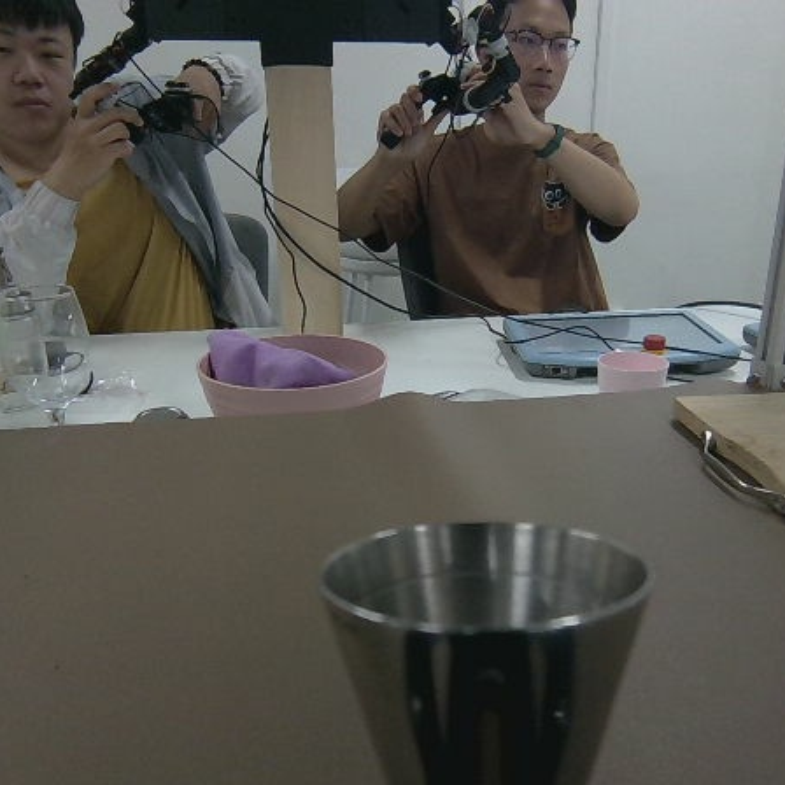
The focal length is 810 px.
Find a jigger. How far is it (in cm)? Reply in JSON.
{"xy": [484, 635], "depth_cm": 13.7}
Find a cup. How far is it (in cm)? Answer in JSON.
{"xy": [621, 368], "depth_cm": 89.8}
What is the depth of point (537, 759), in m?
0.150
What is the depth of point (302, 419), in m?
0.662
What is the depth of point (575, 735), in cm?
15.3
